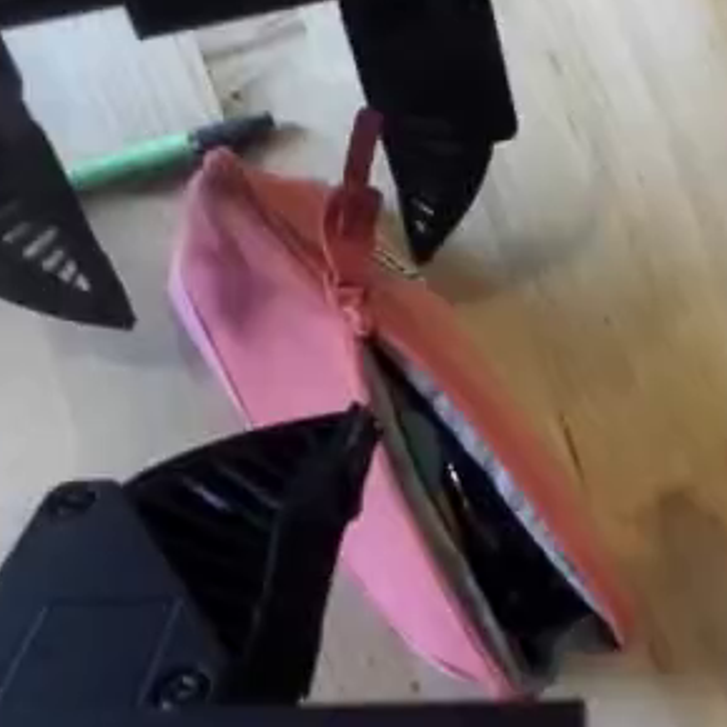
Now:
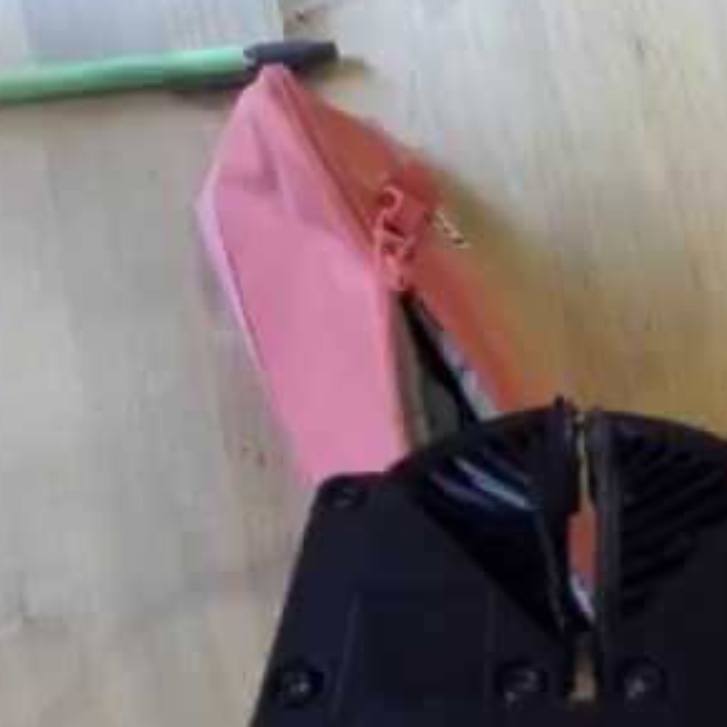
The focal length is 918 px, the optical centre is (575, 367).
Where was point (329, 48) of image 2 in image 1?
[265, 118]
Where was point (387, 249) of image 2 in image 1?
[343, 301]
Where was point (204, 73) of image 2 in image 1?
[154, 166]
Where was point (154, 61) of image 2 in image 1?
[106, 160]
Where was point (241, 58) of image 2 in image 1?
[186, 145]
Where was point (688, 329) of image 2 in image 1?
[645, 316]
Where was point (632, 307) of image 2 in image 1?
[590, 304]
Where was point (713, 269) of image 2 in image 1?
[658, 256]
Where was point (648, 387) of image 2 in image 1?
[617, 376]
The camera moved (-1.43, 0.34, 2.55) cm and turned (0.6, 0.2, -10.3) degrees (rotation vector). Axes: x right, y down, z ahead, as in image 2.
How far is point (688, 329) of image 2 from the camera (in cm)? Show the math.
Same point in image 1: (645, 316)
Lens distortion: small
With the camera's turn undone = (645, 316) rotated by (-0.6, -0.2, 10.3) degrees = (649, 339)
Parallax in x = 649 - 688 = -39 px
Pixels from centre = 649 - 575 = 74 px
Depth = (focal length × move right - pixels from centre × move ahead) / parallax = (918 × (-1.43) - 74 × 2.55) / (-39) = (-1312.74 - 188.7) / (-39) = -1501.44 / (-39) = 38.5 cm
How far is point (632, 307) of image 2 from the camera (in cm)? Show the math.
Same point in image 1: (590, 304)
Lens distortion: small
With the camera's turn undone = (590, 304) rotated by (-0.6, -0.2, 10.3) degrees = (597, 317)
Parallax in x = 597 - 632 = -35 px
Pixels from centre = 597 - 575 = 22 px
Depth = (focal length × move right - pixels from centre × move ahead) / parallax = (918 × (-1.43) - 22 × 2.55) / (-35) = (-1312.74 - 56.1) / (-35) = -1368.84 / (-35) = 39.1 cm
